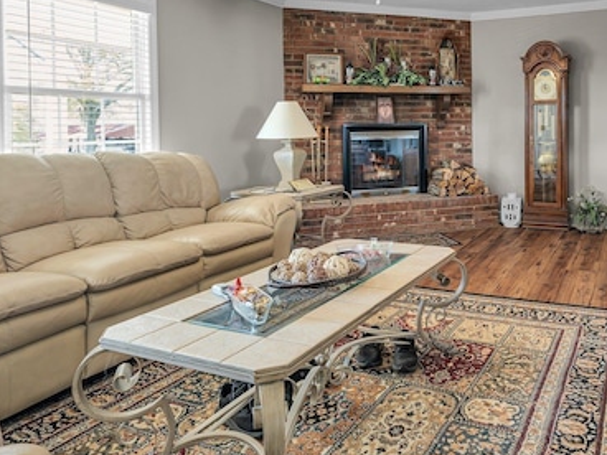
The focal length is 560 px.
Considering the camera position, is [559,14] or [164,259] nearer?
[164,259]

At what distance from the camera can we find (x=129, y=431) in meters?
2.27

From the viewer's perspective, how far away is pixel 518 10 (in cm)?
582

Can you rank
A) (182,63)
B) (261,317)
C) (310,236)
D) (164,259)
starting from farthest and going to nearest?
1. (310,236)
2. (182,63)
3. (164,259)
4. (261,317)

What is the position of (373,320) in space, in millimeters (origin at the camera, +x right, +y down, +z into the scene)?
(419, 546, 3280)

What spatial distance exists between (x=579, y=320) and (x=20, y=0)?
12.5 ft

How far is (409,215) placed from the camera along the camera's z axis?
19.2 feet

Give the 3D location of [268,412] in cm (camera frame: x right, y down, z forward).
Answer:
(-9, 48, 151)

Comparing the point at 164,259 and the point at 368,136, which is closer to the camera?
the point at 164,259

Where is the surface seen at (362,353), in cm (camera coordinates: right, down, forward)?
(29, 60, 270)

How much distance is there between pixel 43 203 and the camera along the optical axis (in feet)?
10.6

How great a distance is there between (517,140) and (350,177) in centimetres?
198

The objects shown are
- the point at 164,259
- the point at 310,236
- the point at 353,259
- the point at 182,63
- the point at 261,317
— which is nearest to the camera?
the point at 261,317

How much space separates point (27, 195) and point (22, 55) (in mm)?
1033

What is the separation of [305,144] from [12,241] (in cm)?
333

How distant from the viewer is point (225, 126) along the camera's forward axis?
5.07 m

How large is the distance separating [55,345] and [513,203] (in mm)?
4839

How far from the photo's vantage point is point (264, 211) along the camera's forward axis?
3955 mm

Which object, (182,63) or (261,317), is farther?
(182,63)

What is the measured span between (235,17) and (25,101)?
2.10 metres

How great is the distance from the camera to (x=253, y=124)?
17.6 ft

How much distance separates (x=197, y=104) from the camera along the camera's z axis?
4778mm

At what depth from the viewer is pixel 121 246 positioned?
3.15 metres
